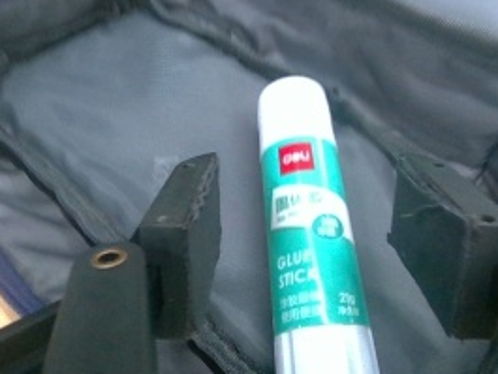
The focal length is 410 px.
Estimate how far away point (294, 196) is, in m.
0.096
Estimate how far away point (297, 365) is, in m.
0.095
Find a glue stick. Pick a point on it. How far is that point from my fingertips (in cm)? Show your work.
Where the fingertips would meet: at (306, 185), depth ≈ 11.2 cm
Glue stick: at (326, 356), depth ≈ 8.5 cm
Forward = object depth − fingertip depth = 8.5 − 11.2 = -2.7 cm
Right of the fingertips ≈ 0.2 cm
Down from the fingertips ≈ 3.4 cm
Straight-line distance = √(forward² + right² + down²) = √((-2.7)² + 0.2² + 3.4²) = 4.3 cm
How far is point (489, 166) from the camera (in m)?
0.142
